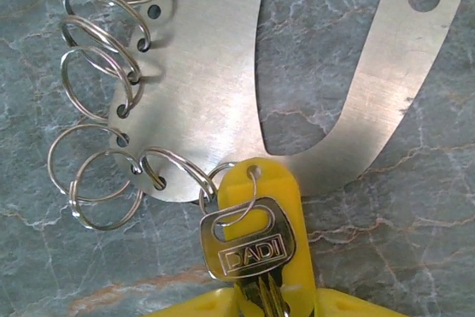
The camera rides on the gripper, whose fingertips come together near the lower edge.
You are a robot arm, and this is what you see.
what move, relative to the hand itself, reaches the silver key located at x=252, y=242
7 millimetres to the left / 19 millimetres up / 3 millimetres forward
how far is the flat oval steel plate located at x=214, y=79 away from the gripper tips
about 67 millimetres
Compute the distance between the fingertips and the yellow tag located at x=286, y=208.
about 28 millimetres
